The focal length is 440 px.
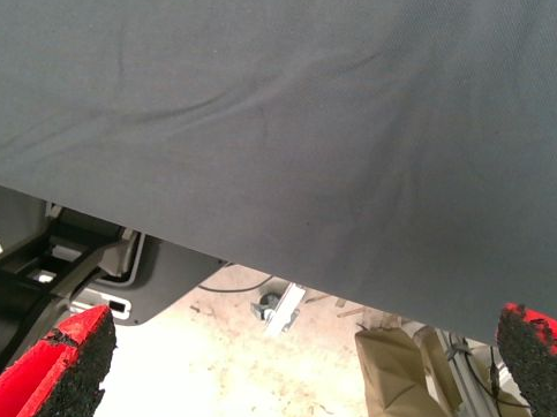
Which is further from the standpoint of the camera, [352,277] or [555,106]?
[352,277]

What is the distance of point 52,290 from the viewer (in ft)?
1.937

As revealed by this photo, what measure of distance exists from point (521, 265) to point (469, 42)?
0.468ft

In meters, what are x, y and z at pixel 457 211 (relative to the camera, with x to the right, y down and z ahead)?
(0.105, 0.002, 0.262)

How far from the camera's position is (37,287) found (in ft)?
1.875

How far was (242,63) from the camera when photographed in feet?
0.749

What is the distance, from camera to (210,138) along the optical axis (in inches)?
9.78

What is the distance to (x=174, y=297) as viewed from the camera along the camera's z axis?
1025 millimetres

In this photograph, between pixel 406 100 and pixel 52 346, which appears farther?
pixel 406 100

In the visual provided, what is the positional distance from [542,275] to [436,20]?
173 millimetres

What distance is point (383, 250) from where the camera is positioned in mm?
277

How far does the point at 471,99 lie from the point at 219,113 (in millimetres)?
134

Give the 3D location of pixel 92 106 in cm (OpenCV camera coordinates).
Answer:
(-10.3, -5.7, 24.1)

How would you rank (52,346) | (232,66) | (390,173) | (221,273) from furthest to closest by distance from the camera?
(221,273), (390,173), (232,66), (52,346)

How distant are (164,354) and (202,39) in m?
1.483

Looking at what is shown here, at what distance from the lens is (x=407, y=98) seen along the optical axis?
233 millimetres

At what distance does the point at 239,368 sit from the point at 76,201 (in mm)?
1391

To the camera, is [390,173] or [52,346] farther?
[390,173]

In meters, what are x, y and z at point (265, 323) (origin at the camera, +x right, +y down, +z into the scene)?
(-0.038, 0.338, 1.313)

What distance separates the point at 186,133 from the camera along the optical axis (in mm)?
247

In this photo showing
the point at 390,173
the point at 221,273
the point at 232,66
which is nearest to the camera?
the point at 232,66

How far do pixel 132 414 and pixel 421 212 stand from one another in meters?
1.741

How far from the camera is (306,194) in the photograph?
0.859 ft
